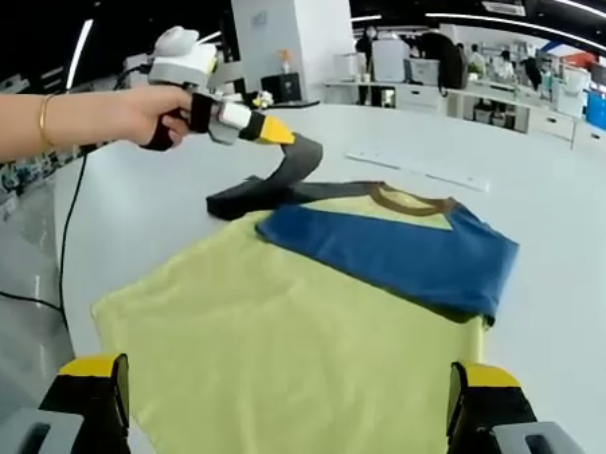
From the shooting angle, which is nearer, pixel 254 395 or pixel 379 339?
pixel 254 395

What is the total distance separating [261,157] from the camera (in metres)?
0.641

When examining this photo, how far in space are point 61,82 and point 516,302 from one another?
658.3 centimetres

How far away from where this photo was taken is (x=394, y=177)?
0.476m

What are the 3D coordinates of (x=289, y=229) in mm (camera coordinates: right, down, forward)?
(-17, 3, 358)

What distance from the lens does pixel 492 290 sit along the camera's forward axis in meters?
0.219

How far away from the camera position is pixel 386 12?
4.983 m

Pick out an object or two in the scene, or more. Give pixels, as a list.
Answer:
- glossy white table [597, 282]

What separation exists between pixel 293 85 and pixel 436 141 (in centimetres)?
242.5

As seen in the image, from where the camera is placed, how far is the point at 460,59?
1743 mm

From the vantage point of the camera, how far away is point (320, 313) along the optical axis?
245mm

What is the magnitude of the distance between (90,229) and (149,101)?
0.364 metres

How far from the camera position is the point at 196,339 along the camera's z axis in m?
0.228

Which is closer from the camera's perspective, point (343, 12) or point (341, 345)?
point (341, 345)

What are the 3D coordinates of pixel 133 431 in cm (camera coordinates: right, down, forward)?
(-12.6, 15.8, 14.7)

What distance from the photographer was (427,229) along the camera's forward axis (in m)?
0.328

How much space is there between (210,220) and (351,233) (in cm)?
21.0

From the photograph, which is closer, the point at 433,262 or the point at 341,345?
the point at 341,345
